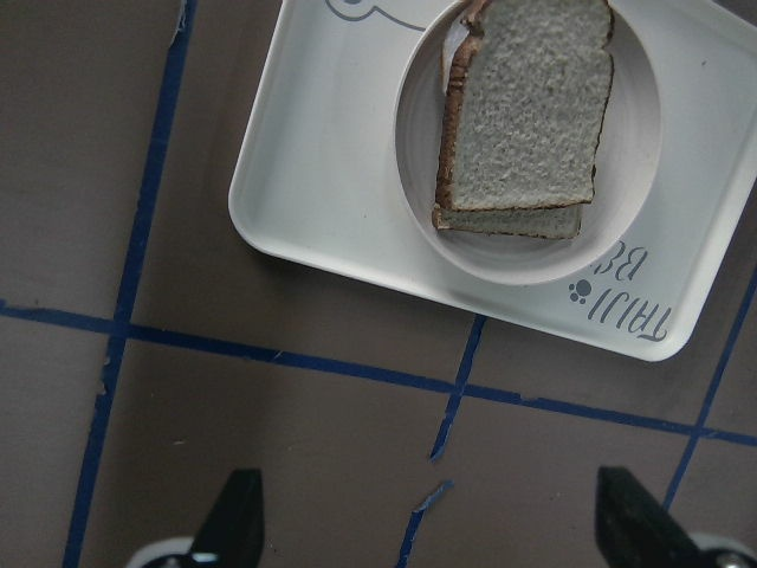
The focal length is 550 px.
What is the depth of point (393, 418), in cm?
40.4
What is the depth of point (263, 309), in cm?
36.5
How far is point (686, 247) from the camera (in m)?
0.45
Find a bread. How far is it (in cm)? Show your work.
Pixel: (529, 82)
Edge pixels: (445, 105), (601, 123)
Apparent size = √((601 − 445)² + (123 − 105)²) = 157 px
Physical size ≈ 10.1 cm
Distance = focal length × physical size ÷ apparent size = 550 × 10.1 ÷ 157 = 35.4 cm
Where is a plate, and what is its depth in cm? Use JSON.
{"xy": [503, 259], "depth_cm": 39.2}
